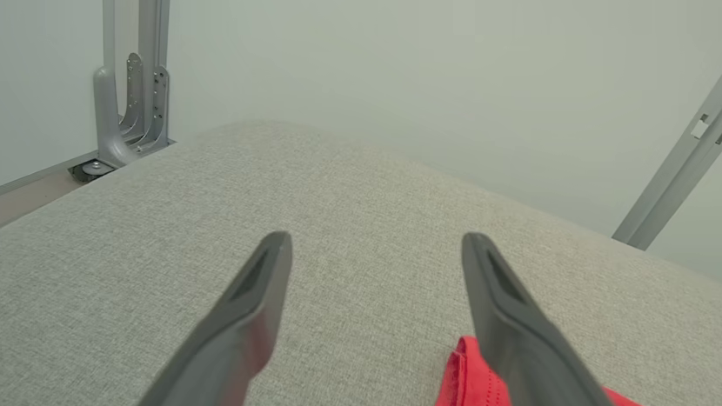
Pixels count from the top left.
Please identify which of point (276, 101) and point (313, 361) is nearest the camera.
point (313, 361)
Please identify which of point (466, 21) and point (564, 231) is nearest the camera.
point (564, 231)
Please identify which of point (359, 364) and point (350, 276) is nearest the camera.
point (359, 364)
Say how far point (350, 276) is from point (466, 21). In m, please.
0.537
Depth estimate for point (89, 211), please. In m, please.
0.280
